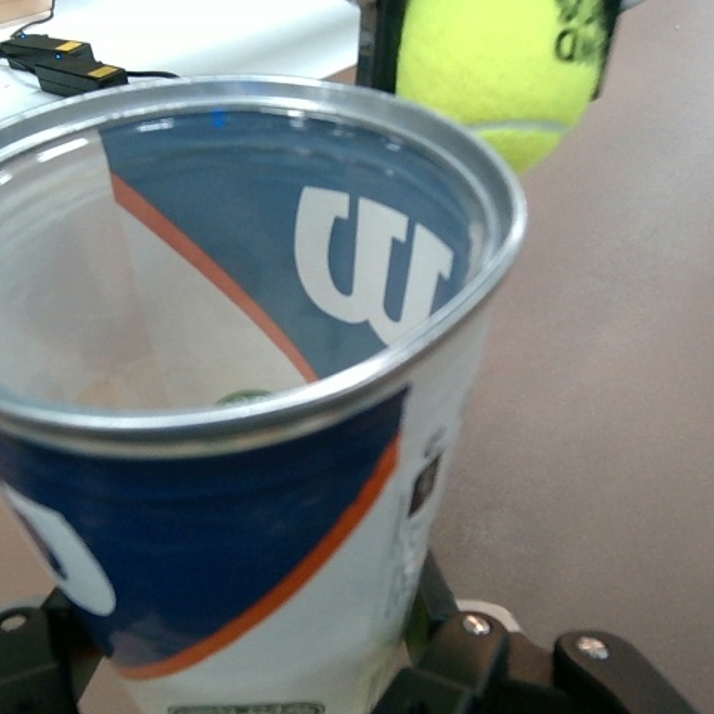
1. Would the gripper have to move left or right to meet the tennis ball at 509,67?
right
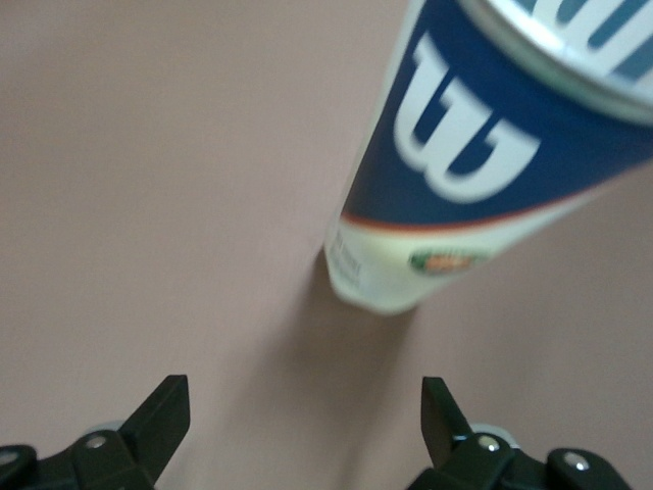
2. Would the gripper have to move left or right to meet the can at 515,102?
right
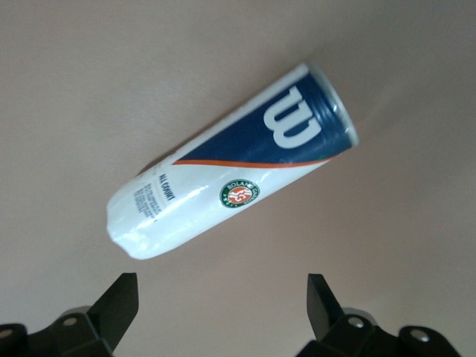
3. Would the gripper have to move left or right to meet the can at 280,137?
right
